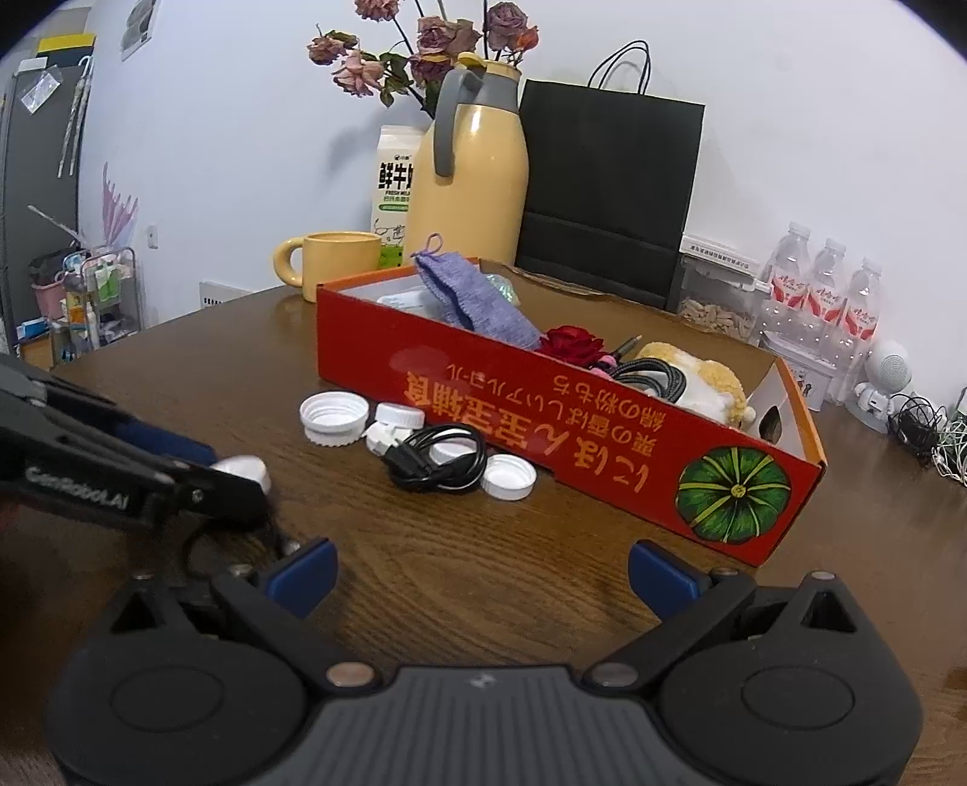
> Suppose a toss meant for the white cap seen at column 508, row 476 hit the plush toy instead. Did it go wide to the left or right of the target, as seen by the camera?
Right.
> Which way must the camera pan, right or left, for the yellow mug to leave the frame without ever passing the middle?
Right.
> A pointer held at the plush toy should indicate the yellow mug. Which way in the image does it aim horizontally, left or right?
Left.
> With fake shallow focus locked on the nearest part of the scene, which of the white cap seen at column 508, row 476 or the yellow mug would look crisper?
The white cap.
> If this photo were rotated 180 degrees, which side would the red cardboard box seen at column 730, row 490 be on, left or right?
Left.
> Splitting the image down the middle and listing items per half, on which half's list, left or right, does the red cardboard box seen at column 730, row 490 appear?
Right.
